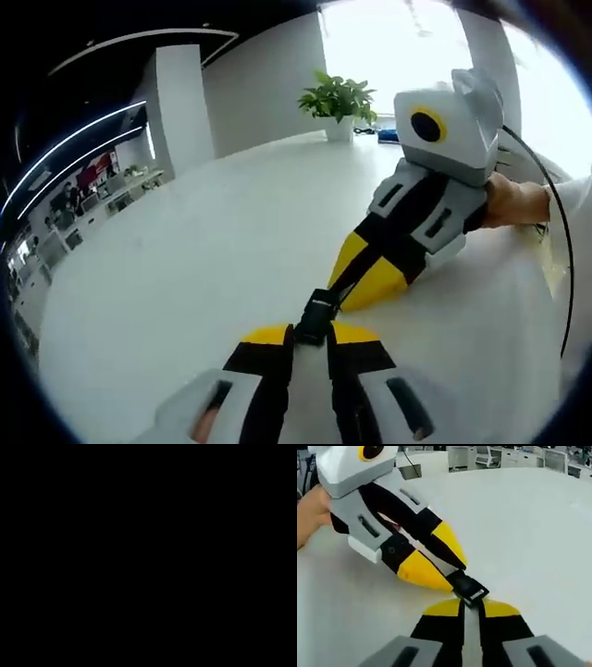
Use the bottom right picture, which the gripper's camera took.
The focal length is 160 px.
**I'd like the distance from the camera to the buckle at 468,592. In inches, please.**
5.6 in

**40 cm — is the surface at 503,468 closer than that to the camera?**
no

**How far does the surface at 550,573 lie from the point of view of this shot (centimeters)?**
14.5 cm

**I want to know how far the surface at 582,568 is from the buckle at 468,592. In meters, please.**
0.142 m

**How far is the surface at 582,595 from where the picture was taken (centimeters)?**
11.3 cm

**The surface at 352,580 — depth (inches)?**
6.5 in

